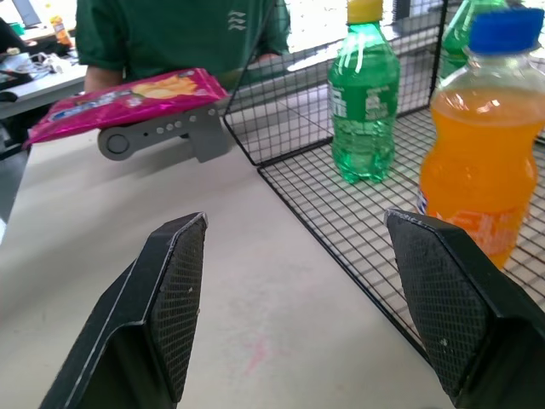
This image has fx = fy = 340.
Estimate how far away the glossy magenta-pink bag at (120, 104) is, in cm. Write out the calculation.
True size ≈ 21.1 cm
Edge pixels: (36, 125), (217, 82)
Size in the image = √((217 - 36)² + (125 - 82)²) = 186 px
Distance from the camera = focal length × true size / size in the image = 340 × 21.1 / 186 = 38.6 cm
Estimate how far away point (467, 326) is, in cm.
6.4
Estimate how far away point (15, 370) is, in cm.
23.2
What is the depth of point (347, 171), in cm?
34.7
